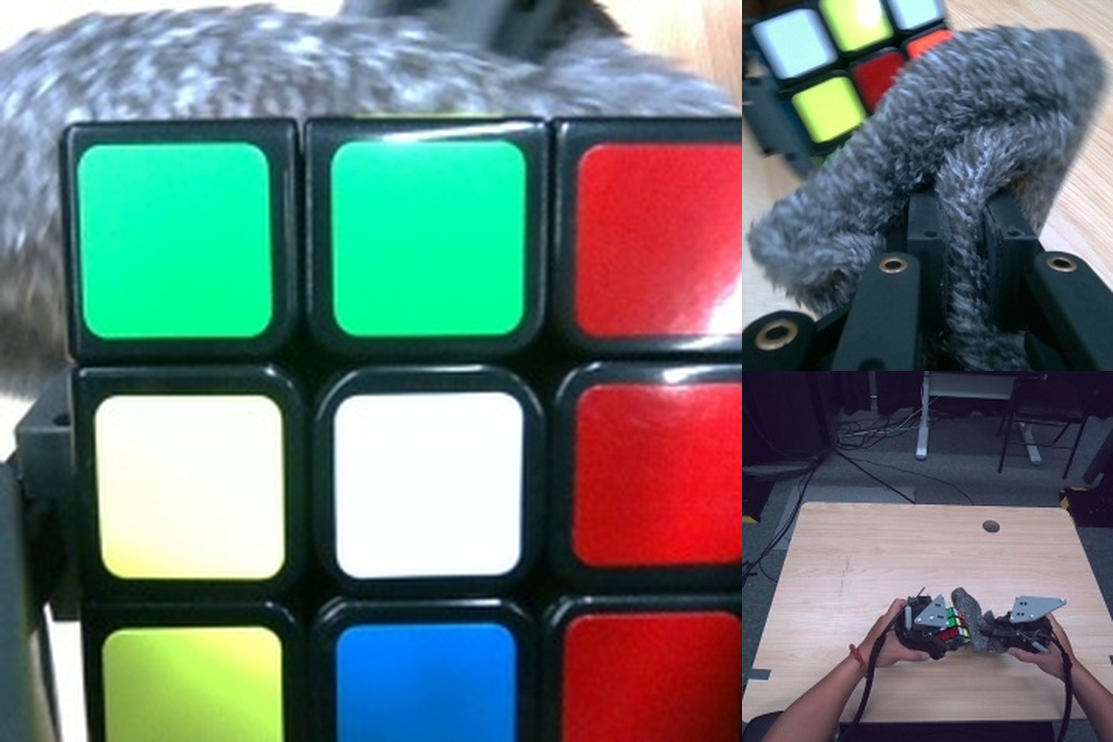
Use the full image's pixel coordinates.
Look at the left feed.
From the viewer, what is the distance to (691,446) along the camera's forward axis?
69 millimetres

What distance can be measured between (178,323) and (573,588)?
0.160 ft

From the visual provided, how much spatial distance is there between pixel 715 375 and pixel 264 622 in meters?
0.05

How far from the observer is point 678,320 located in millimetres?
69

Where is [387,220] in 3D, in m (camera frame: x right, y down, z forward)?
(0.002, -0.015, 0.066)

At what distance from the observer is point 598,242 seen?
6.7 centimetres

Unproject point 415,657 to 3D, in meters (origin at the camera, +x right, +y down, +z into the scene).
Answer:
(0.005, 0.030, 0.070)

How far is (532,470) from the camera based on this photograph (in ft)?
0.23

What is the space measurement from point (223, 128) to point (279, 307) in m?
0.02

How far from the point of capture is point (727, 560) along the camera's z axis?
2.76 inches

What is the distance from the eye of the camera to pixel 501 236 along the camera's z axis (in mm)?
66

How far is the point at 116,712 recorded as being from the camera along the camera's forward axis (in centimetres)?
7.0

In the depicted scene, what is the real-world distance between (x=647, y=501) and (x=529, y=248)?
28 millimetres

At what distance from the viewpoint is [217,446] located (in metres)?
0.07
